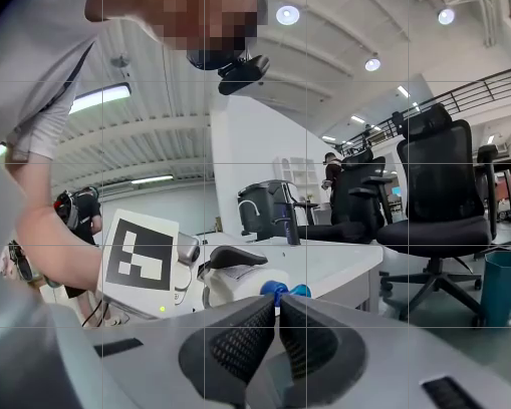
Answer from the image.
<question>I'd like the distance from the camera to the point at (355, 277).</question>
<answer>10.2 inches.</answer>
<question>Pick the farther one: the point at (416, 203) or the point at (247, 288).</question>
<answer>The point at (416, 203) sits farther back.</answer>
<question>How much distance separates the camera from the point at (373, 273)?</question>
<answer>The camera is 11.2 inches from the point at (373, 273).</answer>
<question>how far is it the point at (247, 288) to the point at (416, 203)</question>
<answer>It's about 44.5 inches.</answer>
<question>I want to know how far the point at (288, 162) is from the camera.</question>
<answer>126.0 inches from the camera.</answer>
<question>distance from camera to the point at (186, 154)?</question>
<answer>147.8 inches from the camera.</answer>
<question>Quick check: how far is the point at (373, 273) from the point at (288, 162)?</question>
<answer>About 123.8 inches.</answer>
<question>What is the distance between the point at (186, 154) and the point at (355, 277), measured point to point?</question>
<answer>My estimate is 168.4 inches.</answer>
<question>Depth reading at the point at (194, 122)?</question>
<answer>98.5 inches or so.</answer>
